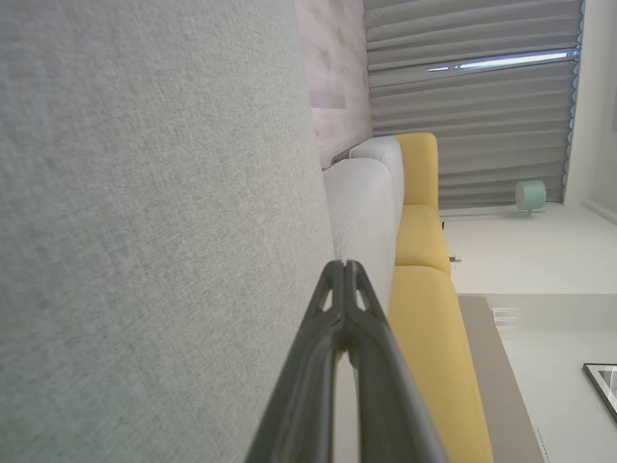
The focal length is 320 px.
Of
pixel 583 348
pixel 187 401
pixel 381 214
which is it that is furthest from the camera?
pixel 583 348

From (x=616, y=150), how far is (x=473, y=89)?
1.461 metres

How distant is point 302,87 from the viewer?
0.340m

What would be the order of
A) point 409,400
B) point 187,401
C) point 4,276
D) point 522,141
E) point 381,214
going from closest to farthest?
point 409,400
point 4,276
point 187,401
point 381,214
point 522,141

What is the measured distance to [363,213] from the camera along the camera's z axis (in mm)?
820

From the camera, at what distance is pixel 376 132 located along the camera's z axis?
3.513 meters

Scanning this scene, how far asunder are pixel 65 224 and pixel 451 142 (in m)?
3.739

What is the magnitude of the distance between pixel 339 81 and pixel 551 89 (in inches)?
94.74

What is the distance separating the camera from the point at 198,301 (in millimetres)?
157

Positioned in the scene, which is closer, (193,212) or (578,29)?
(193,212)

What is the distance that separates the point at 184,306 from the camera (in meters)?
0.149

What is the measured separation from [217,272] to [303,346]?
4.35 inches

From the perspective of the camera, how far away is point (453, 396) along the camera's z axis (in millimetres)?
879

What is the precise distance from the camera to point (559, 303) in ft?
5.644

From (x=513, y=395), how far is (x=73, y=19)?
1.580 meters

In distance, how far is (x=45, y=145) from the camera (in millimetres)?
102

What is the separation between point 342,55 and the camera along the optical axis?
218.9cm

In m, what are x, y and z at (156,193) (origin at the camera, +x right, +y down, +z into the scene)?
(-0.064, -0.016, 0.139)

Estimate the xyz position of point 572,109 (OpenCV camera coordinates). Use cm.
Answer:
(263.2, -122.9, 286.1)

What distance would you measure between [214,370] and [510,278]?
7.514 ft

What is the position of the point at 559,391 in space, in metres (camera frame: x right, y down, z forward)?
(1.259, 0.805, 1.393)

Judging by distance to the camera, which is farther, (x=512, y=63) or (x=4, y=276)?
(x=512, y=63)

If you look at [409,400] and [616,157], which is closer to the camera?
[409,400]
